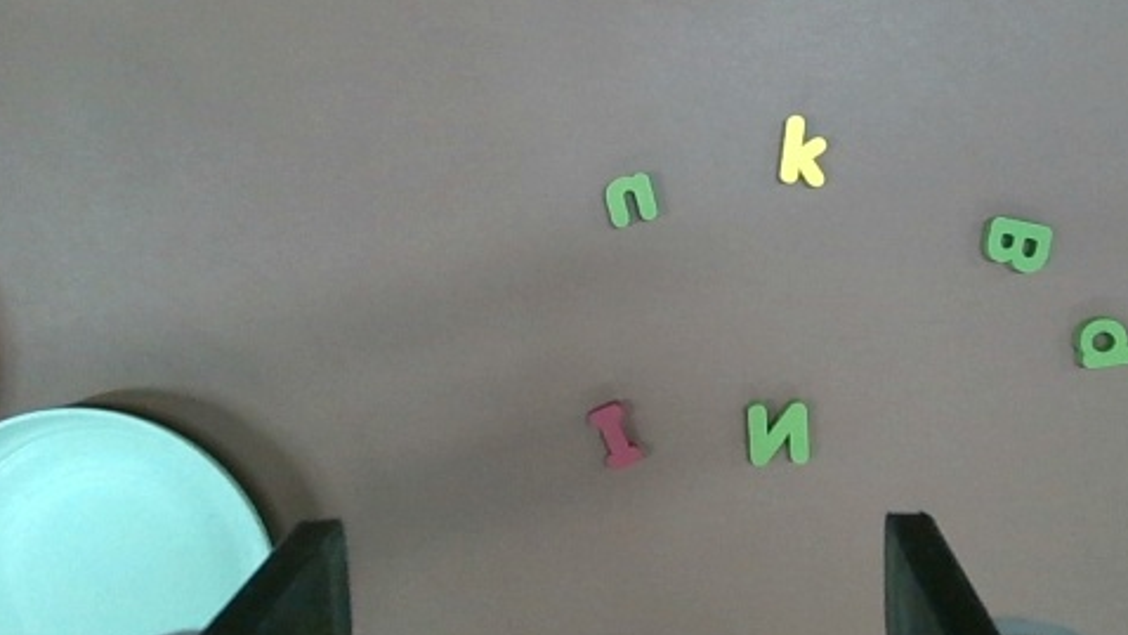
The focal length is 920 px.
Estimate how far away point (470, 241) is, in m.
0.463
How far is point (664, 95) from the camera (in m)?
0.459
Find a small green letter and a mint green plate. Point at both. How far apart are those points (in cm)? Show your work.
Small green letter: pixel (1015, 241), depth ≈ 45.5 cm
Mint green plate: pixel (83, 534), depth ≈ 46.9 cm
Gap across the image ≈ 50.1 cm
Depth gap = 46.9 − 45.5 = 1.4 cm
Distance = √(gap across the image² + depth gap²) = √(50.1² + 1.4²) = 50.1 cm
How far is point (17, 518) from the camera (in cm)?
46.9
